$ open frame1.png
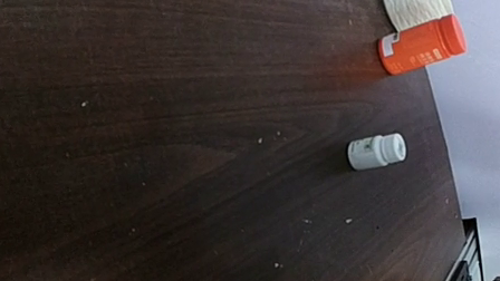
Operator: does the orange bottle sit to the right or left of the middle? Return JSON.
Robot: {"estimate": "right"}
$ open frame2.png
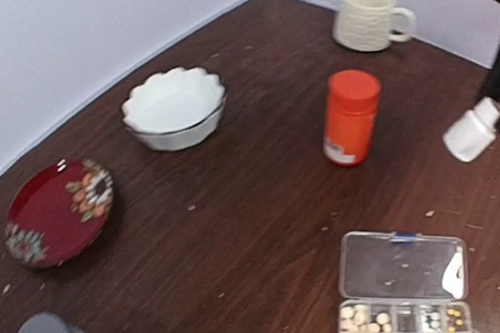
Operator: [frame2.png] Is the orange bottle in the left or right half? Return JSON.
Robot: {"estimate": "right"}
